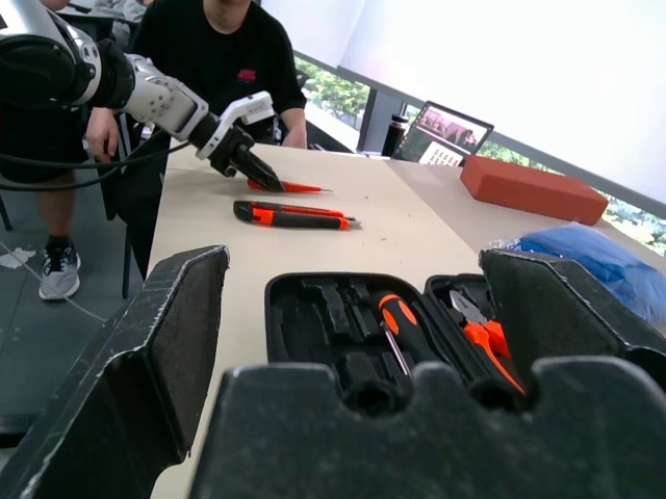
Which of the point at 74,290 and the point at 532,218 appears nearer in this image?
the point at 532,218

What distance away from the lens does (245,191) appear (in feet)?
1.76

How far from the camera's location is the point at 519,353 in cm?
8.3

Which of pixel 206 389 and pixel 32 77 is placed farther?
pixel 32 77

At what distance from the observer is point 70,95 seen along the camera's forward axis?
365 millimetres

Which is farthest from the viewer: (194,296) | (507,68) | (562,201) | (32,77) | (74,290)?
(74,290)

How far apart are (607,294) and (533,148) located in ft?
3.21

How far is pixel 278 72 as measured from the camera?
3.285ft

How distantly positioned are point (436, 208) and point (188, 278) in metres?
0.60

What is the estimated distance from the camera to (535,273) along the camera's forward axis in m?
0.08

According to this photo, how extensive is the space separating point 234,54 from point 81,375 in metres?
1.03

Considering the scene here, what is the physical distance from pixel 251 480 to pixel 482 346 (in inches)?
12.21

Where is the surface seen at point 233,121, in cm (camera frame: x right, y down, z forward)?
(-11.5, -15.4, 49.8)

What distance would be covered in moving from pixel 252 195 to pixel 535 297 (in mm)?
481

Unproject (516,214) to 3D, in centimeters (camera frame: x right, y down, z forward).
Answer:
(32.2, -5.6, 69.9)

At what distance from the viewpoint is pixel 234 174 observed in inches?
21.38

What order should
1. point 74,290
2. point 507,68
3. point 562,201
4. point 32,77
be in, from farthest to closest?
point 74,290, point 507,68, point 562,201, point 32,77

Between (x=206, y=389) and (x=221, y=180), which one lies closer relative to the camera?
(x=206, y=389)

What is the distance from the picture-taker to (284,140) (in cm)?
103.3

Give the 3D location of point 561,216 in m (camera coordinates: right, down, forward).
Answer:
(0.398, -0.052, 0.696)

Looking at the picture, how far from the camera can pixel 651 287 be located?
438mm

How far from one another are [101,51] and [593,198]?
728 mm

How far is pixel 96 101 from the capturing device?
399 mm
